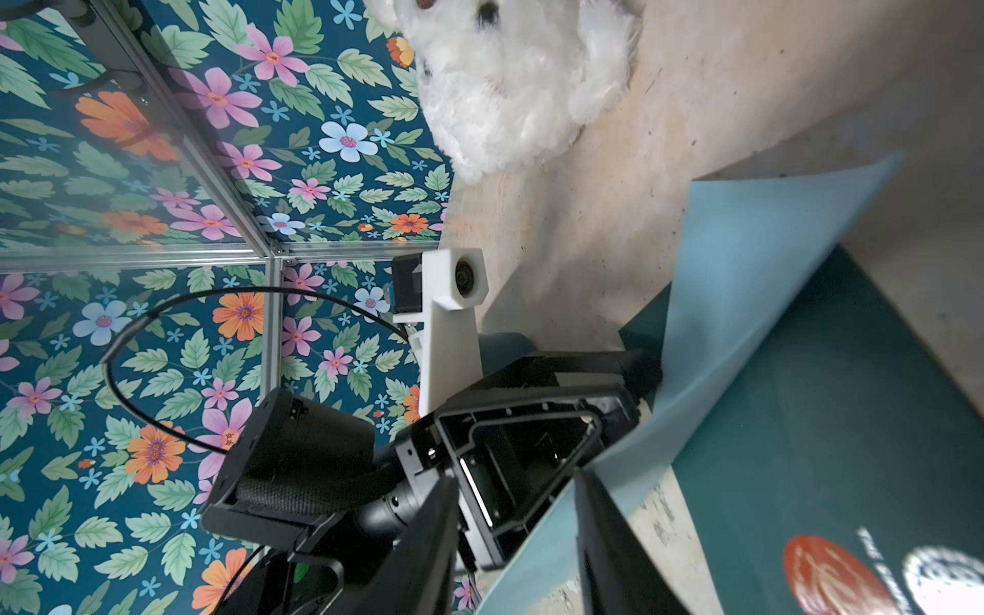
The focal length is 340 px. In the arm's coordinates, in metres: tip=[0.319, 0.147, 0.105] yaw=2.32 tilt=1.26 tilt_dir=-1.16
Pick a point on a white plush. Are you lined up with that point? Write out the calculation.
White plush: at (520, 65)
Going straight down, the gripper lands at: (763, 437)
Offset right in the image ≈ -0.097 m
Offset up in the image ≈ 0.150 m
Image right, in the arm's axes = (cos(yaw), sin(yaw)) = (cos(2.32), sin(2.32)) = (-0.681, 0.732)
Image up, in the arm's axes = (-sin(yaw), cos(yaw)) = (-0.732, -0.681)
Move = offset right * image right + offset up * image up = -0.097 * (-0.681, 0.732) + 0.150 * (-0.732, -0.681) = (-0.044, -0.173) m
New position = tip + move = (0.319, 0.147) + (-0.044, -0.173) = (0.275, -0.026) m
Length of the move = sqrt((-0.044)^2 + (-0.173)^2) = 0.179 m
Lined up (within 0.02 m)? 0.179 >= 0.02, so no
